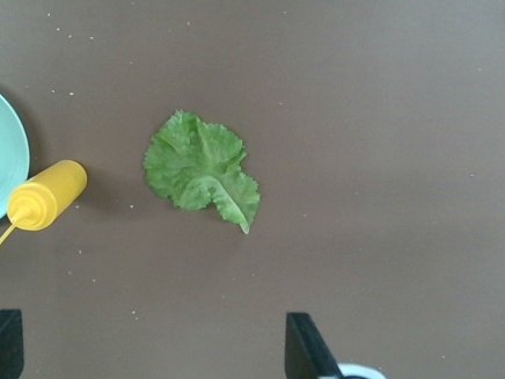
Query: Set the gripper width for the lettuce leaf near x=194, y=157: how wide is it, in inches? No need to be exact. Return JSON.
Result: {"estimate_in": 6}
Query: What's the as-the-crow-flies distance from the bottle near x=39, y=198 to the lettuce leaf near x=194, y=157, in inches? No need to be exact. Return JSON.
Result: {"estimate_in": 8}
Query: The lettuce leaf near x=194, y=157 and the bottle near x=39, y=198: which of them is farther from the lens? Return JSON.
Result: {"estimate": "lettuce leaf"}
